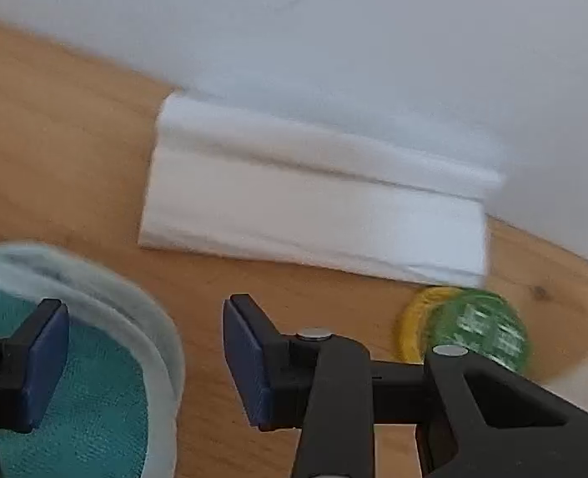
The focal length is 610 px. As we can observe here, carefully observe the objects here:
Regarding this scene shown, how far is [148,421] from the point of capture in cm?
15.6

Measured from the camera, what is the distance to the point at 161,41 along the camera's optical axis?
202 mm

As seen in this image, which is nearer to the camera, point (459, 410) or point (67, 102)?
point (459, 410)

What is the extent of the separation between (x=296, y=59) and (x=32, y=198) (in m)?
0.096

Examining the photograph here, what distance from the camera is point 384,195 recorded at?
0.199m

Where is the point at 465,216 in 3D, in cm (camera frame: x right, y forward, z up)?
(5.8, 20.3, 0.6)

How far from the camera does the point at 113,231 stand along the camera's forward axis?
0.185m

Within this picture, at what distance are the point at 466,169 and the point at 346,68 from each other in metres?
0.053

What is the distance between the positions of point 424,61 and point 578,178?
0.069 metres

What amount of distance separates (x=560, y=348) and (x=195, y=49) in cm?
16.7

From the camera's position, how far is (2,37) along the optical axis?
0.665 feet

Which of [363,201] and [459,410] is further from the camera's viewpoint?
[363,201]

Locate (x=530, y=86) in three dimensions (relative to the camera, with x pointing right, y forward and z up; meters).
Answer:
(0.071, 0.167, 0.041)

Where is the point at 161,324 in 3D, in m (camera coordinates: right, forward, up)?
(-0.037, 0.170, -0.025)

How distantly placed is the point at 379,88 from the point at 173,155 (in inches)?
2.70

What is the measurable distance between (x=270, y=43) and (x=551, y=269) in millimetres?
130

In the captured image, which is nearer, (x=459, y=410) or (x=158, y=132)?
(x=459, y=410)

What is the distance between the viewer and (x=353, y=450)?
70 mm

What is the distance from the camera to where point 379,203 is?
19.8 centimetres

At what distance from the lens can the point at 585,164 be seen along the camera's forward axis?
186mm

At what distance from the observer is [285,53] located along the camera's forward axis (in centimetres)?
19.3
